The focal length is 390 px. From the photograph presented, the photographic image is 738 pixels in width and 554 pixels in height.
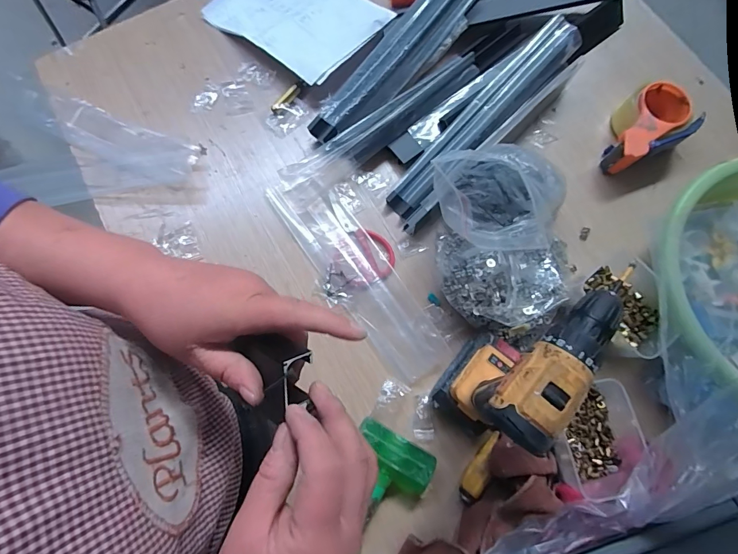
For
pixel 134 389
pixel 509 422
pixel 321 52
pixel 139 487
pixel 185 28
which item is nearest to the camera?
pixel 139 487

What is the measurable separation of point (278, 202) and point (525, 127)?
0.436 meters

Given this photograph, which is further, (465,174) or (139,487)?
(465,174)

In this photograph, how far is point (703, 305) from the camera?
550mm

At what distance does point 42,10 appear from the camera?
1.790 m

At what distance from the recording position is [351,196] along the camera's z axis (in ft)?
2.047

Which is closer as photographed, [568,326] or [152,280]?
[152,280]

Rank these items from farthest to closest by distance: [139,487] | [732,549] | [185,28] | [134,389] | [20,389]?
1. [185,28]
2. [732,549]
3. [134,389]
4. [139,487]
5. [20,389]

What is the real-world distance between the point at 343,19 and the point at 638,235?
617 millimetres

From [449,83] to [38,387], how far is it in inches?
26.11

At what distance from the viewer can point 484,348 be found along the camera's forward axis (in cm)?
47.9

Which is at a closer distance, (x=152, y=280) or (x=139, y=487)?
(x=139, y=487)

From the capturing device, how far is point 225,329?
235mm

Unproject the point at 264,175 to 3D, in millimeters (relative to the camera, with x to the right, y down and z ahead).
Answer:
(-173, -168, 640)

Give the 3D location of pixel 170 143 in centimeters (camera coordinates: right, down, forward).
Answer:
(-32.6, -21.9, 63.6)

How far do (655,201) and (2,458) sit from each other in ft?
2.588

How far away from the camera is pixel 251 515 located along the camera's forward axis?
20.9 centimetres

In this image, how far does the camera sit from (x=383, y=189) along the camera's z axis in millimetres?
625

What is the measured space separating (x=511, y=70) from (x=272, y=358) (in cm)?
60.1

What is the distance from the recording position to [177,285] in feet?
0.813

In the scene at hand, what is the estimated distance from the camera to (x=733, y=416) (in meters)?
0.443

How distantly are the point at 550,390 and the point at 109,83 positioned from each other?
86.7cm

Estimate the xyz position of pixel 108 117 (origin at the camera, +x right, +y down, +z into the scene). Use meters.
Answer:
(-0.450, -0.275, 0.668)
